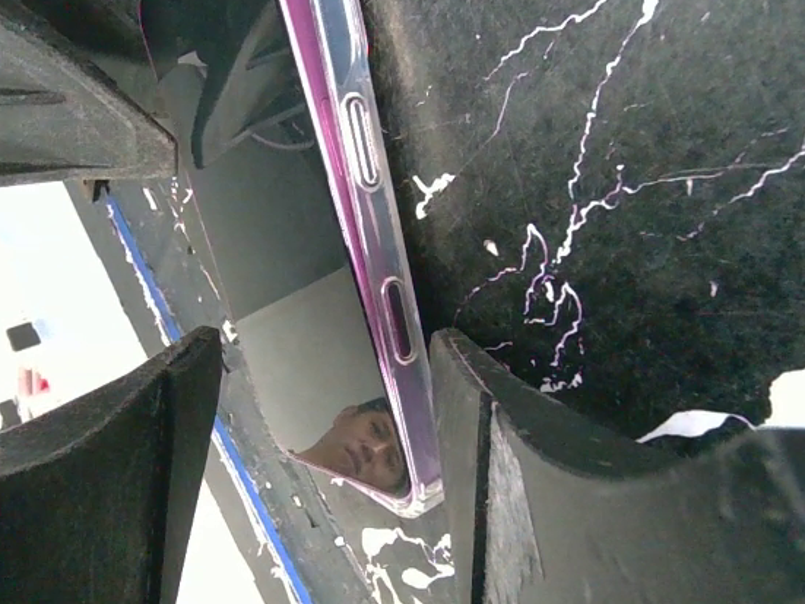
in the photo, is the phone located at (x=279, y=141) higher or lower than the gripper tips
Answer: higher
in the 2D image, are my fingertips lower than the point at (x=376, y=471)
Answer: no
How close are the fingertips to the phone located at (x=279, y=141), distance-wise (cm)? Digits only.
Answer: 4.8
